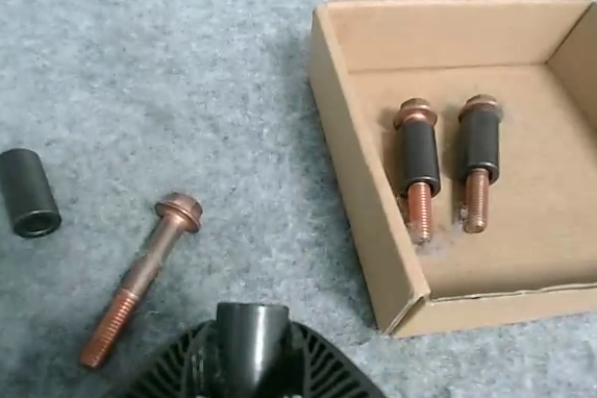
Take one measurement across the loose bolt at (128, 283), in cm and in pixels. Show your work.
Real size ≈ 6.4 cm
Endpoints: (91, 335), (191, 197)
Size in the image = √((191 − 91)² + (335 − 197)²) = 170 px
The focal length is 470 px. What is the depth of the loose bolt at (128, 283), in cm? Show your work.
Depth = focal length × real size ÷ size in the image = 470 × 6.4 ÷ 170 = 17.7 cm
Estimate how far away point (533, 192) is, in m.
0.225
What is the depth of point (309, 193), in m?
0.212
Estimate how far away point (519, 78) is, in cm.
26.6
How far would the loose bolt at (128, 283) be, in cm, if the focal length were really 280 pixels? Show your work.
Depth = focal length × real size ÷ size in the image = 280 × 6.4 ÷ 170 = 10.5 cm
